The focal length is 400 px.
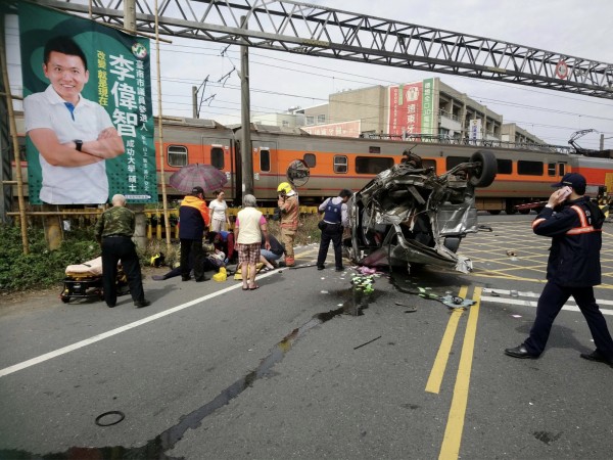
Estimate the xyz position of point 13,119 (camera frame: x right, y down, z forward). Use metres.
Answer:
(-5.22, -1.98, 7.10)

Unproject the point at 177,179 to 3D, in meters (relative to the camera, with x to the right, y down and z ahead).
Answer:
(-3.17, -1.24, 9.77)

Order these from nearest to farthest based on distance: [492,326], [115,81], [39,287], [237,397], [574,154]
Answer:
[237,397], [492,326], [39,287], [115,81], [574,154]

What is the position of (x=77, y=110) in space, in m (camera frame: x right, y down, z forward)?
(-4.41, -2.29, 7.65)

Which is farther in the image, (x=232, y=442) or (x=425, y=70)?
(x=425, y=70)

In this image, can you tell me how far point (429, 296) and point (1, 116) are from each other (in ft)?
28.3

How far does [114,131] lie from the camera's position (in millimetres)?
8227

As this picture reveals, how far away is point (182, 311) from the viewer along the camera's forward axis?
5586 millimetres

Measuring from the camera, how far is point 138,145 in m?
8.62

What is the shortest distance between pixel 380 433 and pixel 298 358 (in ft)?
4.56

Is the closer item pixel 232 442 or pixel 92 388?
pixel 232 442

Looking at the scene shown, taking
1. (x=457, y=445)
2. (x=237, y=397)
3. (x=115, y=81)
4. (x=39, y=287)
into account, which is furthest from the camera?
(x=115, y=81)

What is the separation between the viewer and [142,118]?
8.67 m

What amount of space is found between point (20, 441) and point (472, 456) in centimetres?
298

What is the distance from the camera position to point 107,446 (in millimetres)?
2635

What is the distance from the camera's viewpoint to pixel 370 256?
7848 mm

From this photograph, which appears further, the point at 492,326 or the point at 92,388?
the point at 492,326

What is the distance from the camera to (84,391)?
3.37 metres

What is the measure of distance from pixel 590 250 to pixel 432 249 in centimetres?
295

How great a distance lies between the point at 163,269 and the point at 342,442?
6.79m

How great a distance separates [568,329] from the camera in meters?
4.77

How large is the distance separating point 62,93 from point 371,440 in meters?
8.03

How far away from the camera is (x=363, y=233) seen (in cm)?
818
